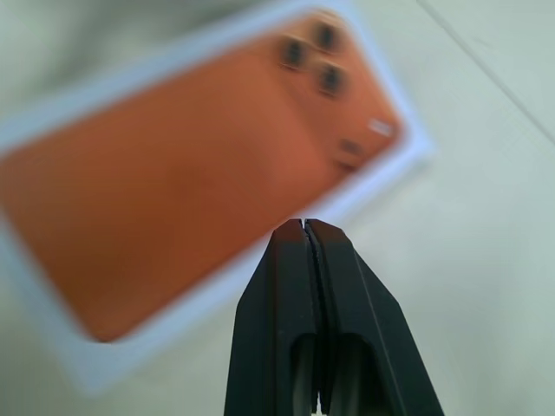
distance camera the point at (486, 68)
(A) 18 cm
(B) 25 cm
B

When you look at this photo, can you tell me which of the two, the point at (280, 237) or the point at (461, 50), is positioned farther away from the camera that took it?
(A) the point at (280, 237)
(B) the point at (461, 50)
B

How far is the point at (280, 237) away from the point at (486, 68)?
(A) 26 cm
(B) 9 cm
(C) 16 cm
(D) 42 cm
A

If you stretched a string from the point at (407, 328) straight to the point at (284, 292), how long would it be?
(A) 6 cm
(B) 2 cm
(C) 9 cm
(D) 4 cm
B

